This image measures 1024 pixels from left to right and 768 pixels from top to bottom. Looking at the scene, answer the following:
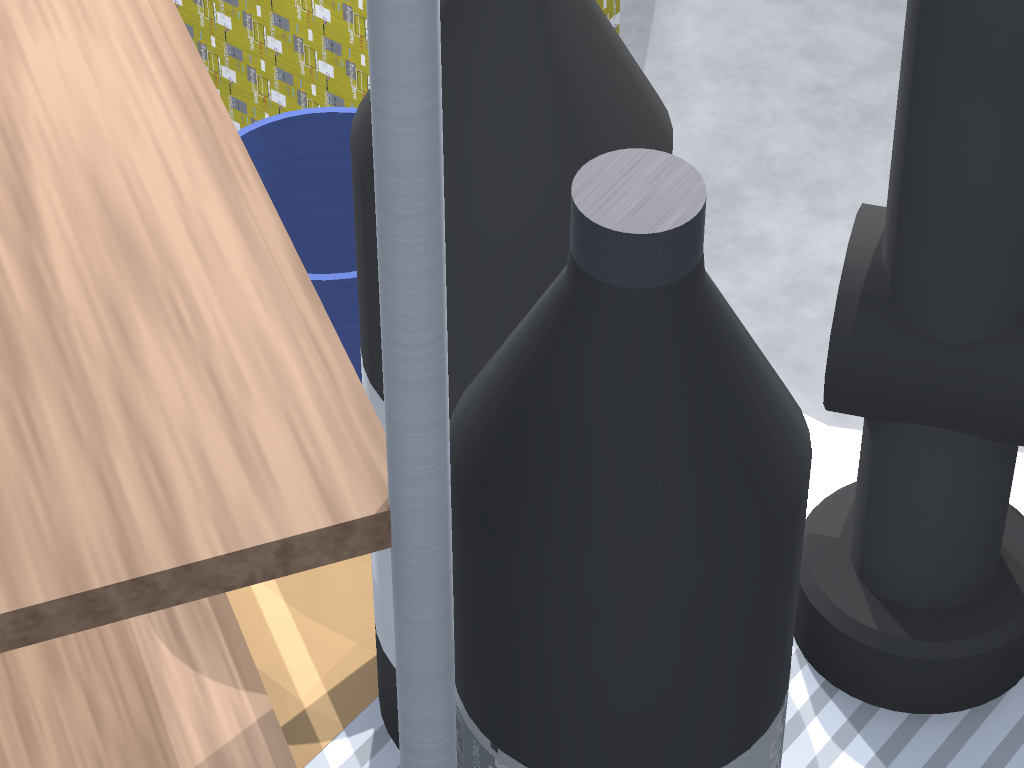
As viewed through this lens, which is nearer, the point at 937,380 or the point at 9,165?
the point at 9,165

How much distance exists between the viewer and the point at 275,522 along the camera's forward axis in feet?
2.015

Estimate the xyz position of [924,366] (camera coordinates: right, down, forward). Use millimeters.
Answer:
(121, -5, 822)

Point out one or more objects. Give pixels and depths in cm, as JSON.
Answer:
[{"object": "bottle", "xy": [627, 505], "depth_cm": 63.6}]

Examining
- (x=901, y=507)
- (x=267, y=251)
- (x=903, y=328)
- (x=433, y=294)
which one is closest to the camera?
(x=433, y=294)

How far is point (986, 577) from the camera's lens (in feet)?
2.954

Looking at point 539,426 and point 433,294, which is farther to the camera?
point 539,426

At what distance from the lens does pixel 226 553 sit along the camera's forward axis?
607 millimetres

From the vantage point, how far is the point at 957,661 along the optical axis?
891 mm

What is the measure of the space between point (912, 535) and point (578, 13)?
9.38 inches

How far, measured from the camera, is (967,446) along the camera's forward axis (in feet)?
2.786

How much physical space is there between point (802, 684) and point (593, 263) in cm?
33.7

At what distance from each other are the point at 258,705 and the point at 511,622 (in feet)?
0.826

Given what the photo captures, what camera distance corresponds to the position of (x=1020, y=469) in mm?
2271

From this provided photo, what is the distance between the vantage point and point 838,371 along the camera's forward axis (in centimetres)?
83.0

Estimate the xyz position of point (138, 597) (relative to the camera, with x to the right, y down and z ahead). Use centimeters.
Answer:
(-8.1, 4.6, 60.6)

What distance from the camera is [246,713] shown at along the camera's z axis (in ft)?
2.945

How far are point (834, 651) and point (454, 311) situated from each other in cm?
22.4
